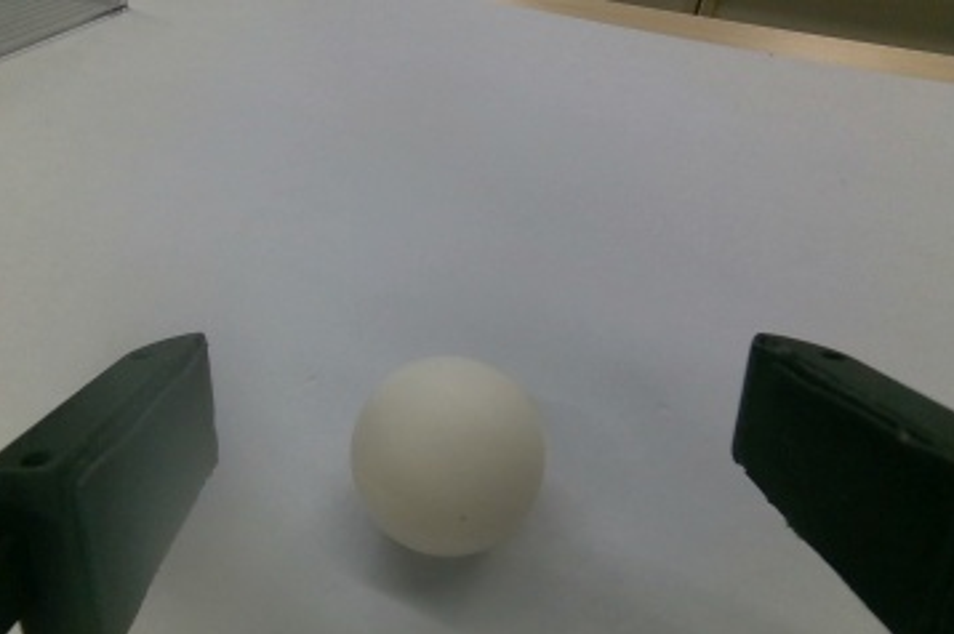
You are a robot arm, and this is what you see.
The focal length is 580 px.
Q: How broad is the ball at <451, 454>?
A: 39 mm, roughly.
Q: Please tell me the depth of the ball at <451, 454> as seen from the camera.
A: 107 mm, roughly.
